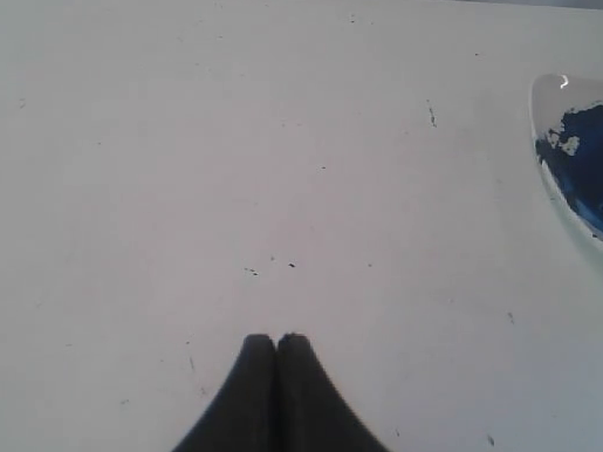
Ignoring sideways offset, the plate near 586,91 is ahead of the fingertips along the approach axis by 14.1 inches.
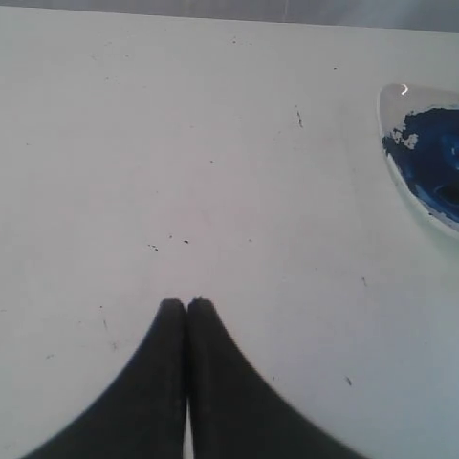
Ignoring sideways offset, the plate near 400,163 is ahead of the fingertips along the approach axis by 10.6 inches.
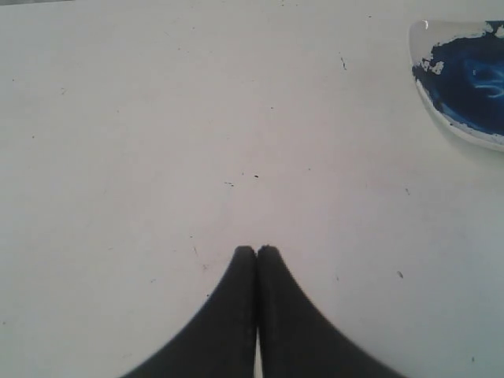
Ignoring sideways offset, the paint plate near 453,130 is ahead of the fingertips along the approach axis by 8.6 inches.
